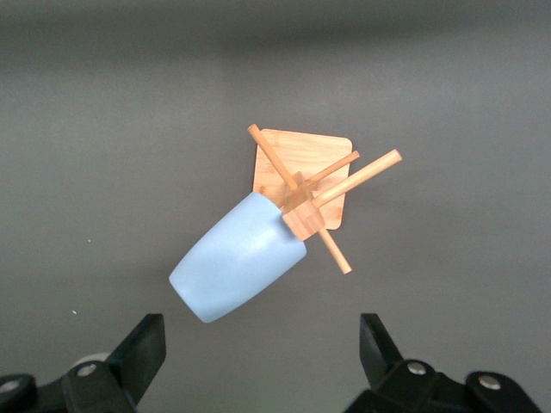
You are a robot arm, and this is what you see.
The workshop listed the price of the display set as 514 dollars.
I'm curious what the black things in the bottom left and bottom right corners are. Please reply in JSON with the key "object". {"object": "robot gripper fingers"}
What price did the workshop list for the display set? The workshop listed it at 514 dollars.
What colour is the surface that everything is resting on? Dark grey
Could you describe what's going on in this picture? A pale blue, cup-like object lies on a plain grey surface, touching or overlapping a wooden item made of a flat board and several round pegs. Two black gripper fingers reach in from the bottom corners of the view.
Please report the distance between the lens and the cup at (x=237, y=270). Depth: 27.2 centimetres.
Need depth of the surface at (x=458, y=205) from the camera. About 59.1 centimetres from the camera.
